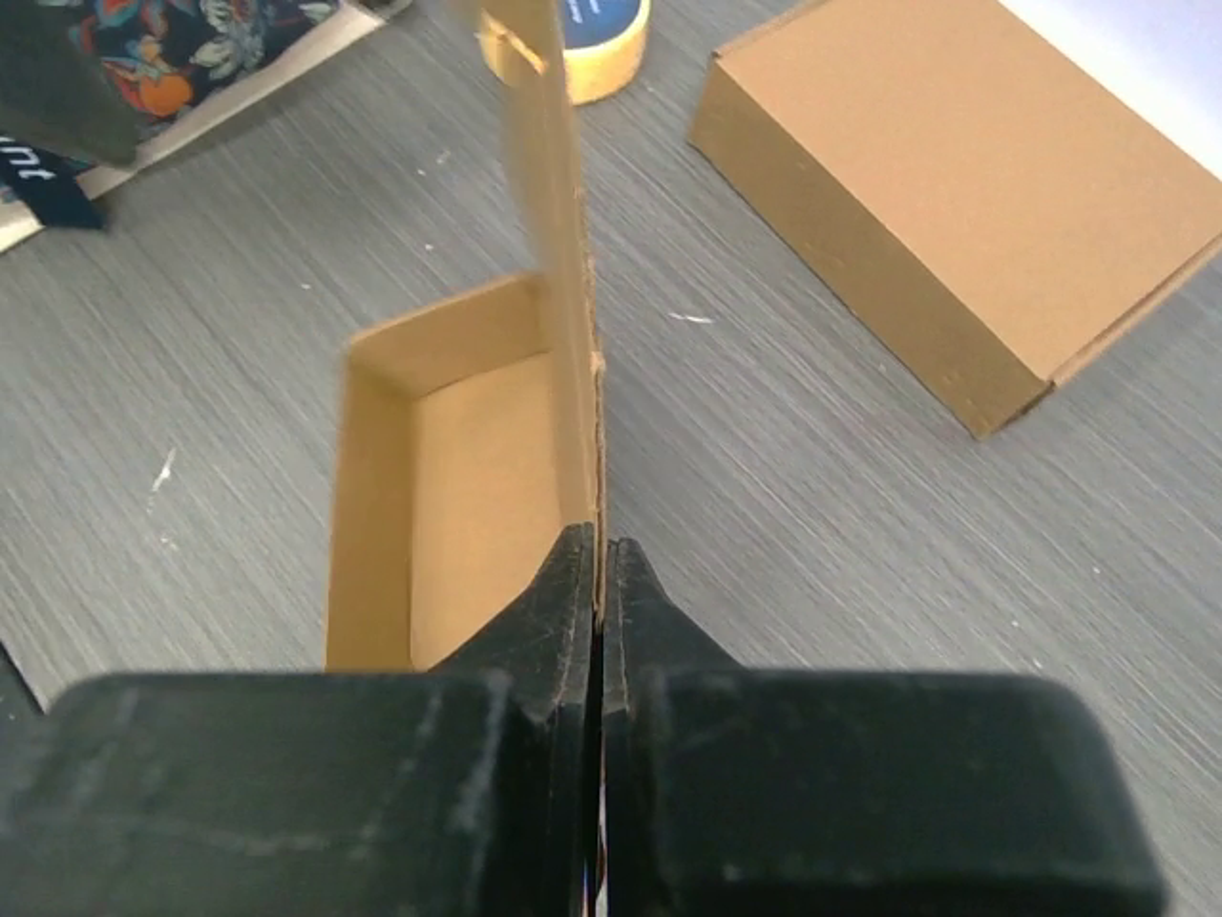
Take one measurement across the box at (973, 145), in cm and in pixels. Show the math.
Physical size ≈ 19.1 cm
Opposite edges: (831, 286), (1064, 57)
Size in the image = √((1064 - 831)² + (286 - 57)²) = 327 px
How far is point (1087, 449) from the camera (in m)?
0.412
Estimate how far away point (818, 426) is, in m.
0.408
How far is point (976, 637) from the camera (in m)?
0.372
